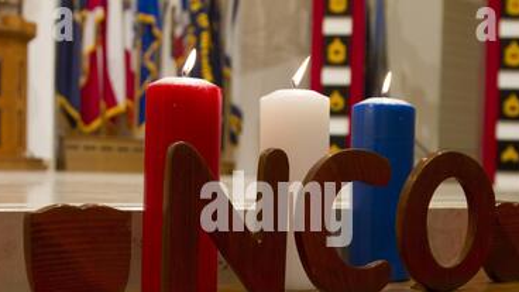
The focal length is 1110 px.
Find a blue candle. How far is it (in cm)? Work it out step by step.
Location: (381, 202)
Edge pixels: (385, 83), (392, 280)
Size in pixels = √((392 - 385)² + (280 - 83)²) = 197 px
True size ≈ 22.7 cm
Depth = focal length × true size / size in pixels = 1110 × 22.7 / 197 = 127.9 cm
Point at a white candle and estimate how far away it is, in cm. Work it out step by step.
Location: (302, 148)
Edge pixels: (296, 289), (308, 58)
Size in pixels = √((308 - 296)² + (289 - 58)²) = 231 px
True size ≈ 25.5 cm
Depth = focal length × true size / size in pixels = 1110 × 25.5 / 231 = 122.5 cm
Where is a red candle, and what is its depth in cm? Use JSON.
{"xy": [162, 131], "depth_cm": 115.5}
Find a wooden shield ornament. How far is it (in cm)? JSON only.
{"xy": [78, 260], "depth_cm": 102.3}
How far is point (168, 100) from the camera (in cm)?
114.7
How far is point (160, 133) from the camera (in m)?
1.16
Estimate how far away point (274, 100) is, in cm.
121.6
